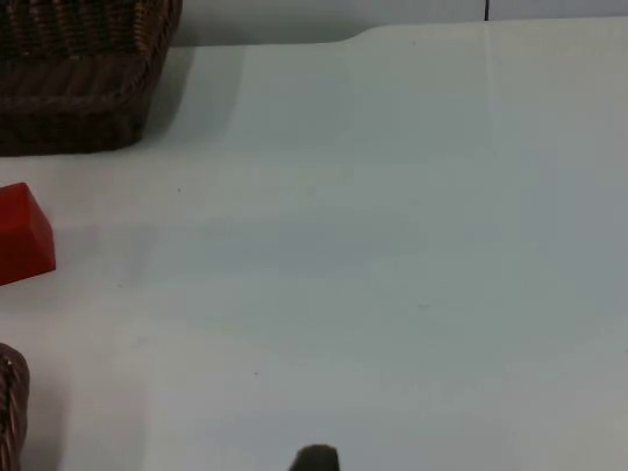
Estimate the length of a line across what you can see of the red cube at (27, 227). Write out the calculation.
Actual size: about 6.6 cm
Edges: (27, 187), (27, 277)
Size in the image = 277 - 187 = 90 px
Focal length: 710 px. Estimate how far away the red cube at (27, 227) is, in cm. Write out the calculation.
Depth = focal length * actual size / size in the image = 710 * 6.6 / 90 = 52.1 cm
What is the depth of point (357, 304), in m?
0.500
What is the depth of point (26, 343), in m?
0.492
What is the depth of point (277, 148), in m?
0.615
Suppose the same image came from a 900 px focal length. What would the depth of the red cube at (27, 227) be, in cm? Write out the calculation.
Depth = focal length * actual size / size in the image = 900 * 6.6 / 90 = 66.0 cm
